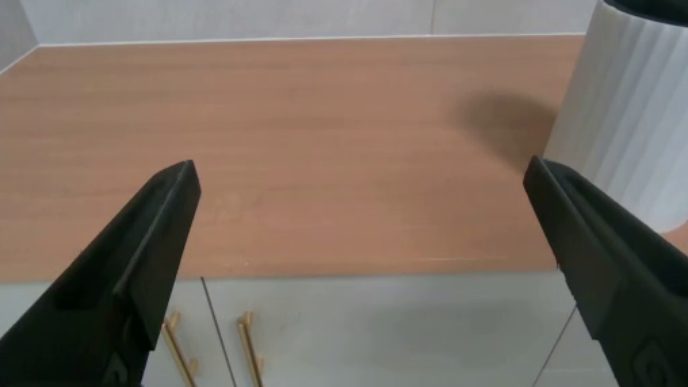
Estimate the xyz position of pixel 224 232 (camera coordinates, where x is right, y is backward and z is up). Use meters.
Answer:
(-0.120, -0.437, -0.039)

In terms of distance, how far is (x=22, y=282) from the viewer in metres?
0.390

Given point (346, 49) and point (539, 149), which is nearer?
point (539, 149)

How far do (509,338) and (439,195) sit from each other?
199 mm

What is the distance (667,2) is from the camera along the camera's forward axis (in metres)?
0.395

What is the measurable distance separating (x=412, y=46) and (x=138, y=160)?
54.2 cm

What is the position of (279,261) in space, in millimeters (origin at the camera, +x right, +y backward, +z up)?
(-60, -405, -64)

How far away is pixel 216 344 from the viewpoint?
49.0 cm

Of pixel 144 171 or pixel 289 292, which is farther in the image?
pixel 144 171

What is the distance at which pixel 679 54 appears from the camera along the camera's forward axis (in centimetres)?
34.1

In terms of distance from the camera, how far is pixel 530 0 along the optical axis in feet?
2.767

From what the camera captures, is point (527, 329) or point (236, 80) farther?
point (236, 80)

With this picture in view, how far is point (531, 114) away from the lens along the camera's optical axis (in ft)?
2.057

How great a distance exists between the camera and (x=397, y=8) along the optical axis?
840mm

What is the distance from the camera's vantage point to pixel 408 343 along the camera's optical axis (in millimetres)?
511

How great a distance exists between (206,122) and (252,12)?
1.086 ft

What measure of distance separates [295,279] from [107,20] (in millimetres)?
709
